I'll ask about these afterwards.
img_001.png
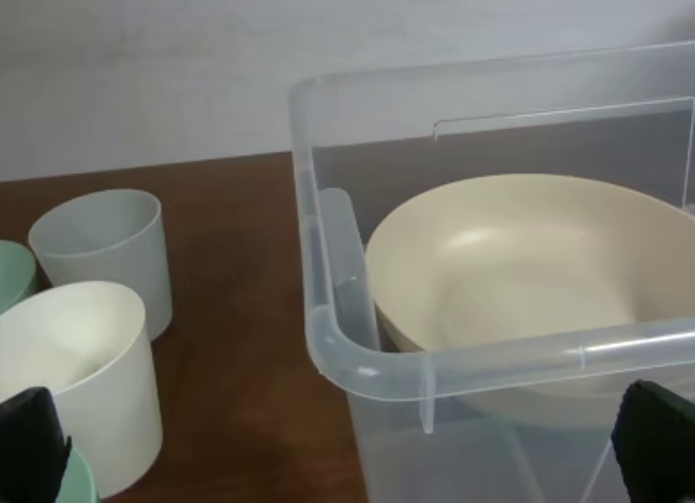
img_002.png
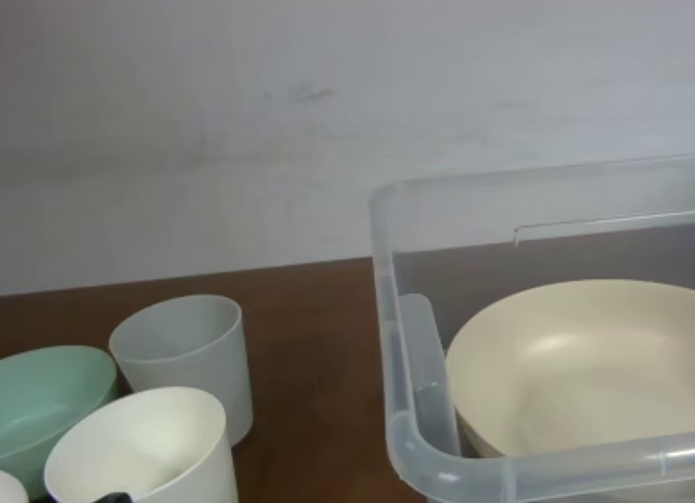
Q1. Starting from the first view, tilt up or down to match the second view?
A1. up

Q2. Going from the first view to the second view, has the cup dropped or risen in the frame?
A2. dropped

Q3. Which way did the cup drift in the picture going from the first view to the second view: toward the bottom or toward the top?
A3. toward the bottom

